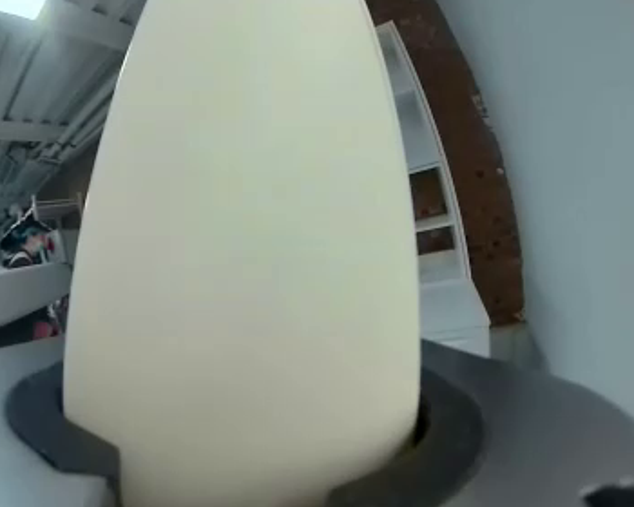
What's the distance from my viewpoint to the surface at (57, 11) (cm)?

73.4 centimeters

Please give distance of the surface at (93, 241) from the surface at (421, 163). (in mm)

1225 millimeters

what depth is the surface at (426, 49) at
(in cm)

121.4 centimeters

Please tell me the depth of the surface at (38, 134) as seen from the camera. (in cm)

194.2 centimeters

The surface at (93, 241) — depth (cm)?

5.0 centimeters

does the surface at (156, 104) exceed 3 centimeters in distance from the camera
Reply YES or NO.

YES

